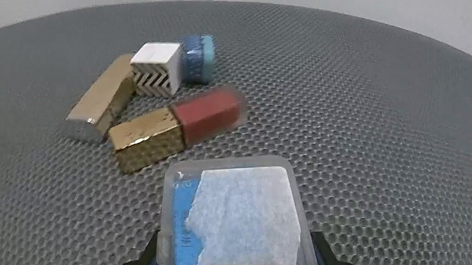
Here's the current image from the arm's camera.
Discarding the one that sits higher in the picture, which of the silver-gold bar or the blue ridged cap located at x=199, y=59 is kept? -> the silver-gold bar
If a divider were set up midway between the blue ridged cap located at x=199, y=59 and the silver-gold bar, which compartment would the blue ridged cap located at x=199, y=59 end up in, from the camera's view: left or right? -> right
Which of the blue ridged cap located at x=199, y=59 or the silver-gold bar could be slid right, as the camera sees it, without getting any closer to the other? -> the blue ridged cap
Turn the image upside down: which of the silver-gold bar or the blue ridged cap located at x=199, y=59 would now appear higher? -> the silver-gold bar
